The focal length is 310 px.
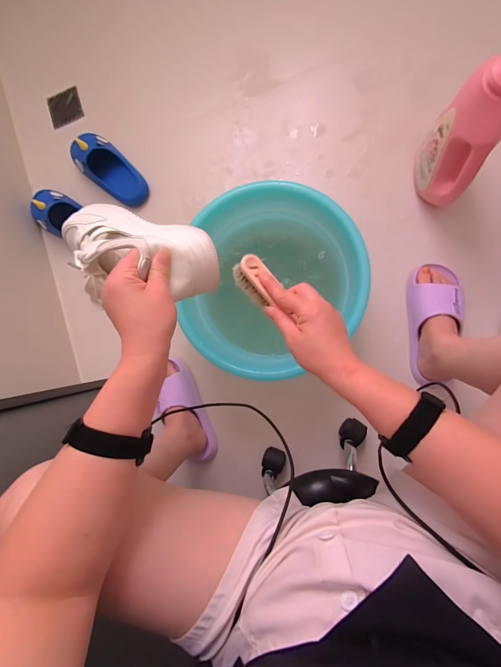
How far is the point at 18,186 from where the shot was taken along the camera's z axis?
82.8 centimetres

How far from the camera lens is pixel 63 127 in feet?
2.79

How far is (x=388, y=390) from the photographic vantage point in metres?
0.31

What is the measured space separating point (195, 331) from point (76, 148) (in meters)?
0.57

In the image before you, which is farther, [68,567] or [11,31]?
[11,31]

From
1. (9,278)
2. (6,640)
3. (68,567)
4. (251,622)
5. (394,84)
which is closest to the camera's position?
(6,640)

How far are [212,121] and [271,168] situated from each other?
7.75 inches

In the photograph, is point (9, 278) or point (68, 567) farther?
point (9, 278)

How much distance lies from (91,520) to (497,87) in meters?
0.73

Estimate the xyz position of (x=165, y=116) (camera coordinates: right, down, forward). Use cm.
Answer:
(-22.3, -57.1, 80.1)

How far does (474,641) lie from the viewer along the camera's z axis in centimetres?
25.0

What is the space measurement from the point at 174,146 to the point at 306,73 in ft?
1.24

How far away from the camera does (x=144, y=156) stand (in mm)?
791

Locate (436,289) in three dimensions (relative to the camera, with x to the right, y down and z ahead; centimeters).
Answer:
(38.1, -9.1, 62.4)

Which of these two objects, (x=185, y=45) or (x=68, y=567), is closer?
(x=68, y=567)

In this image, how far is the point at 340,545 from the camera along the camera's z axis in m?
0.31

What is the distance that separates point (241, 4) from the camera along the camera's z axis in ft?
2.71

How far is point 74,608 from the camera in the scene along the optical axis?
237mm

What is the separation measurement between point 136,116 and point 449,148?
0.76 m

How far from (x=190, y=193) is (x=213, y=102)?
0.25 metres

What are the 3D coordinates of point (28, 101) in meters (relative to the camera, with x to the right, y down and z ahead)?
(-0.618, -0.646, 0.848)

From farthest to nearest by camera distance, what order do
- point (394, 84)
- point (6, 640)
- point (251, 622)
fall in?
point (394, 84), point (251, 622), point (6, 640)

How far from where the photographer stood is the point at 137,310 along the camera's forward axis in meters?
0.30
